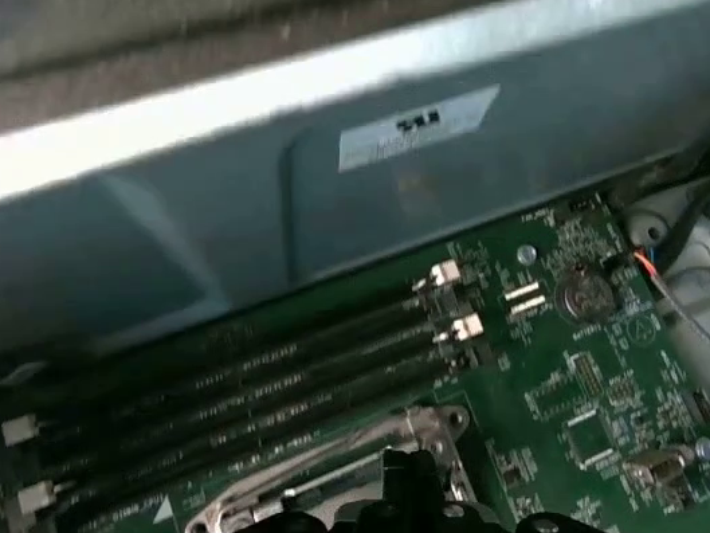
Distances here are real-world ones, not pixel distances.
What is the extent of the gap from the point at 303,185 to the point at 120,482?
13.0cm

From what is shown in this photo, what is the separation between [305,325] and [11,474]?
0.10 meters

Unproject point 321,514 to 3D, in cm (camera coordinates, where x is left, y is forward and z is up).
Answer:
(1.1, 17.8, -8.3)

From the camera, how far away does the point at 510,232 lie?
21.2 cm

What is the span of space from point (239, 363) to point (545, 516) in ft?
0.38

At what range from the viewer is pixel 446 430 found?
185 millimetres

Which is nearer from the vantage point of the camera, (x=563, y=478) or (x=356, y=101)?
(x=356, y=101)

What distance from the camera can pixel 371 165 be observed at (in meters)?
0.11

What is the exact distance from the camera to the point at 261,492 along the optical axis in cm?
17.7

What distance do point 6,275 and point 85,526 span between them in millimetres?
110

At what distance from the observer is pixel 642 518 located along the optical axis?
190 millimetres

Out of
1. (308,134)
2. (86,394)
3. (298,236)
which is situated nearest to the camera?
(308,134)

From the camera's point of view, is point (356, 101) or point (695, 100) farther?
point (695, 100)

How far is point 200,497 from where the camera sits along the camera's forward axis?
0.18m

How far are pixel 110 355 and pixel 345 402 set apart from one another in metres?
0.08

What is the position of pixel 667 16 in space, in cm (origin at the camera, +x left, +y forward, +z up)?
(-3.8, 6.1, 3.0)

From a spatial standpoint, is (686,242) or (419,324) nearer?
(419,324)

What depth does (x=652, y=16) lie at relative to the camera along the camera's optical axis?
0.195ft

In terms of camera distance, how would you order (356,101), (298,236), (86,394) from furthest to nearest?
1. (86,394)
2. (298,236)
3. (356,101)

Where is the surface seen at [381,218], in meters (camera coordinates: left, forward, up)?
(-0.008, 0.149, 0.014)

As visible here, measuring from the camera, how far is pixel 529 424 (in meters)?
0.19

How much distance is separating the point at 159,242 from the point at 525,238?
0.493 feet

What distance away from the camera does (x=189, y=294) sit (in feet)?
0.51
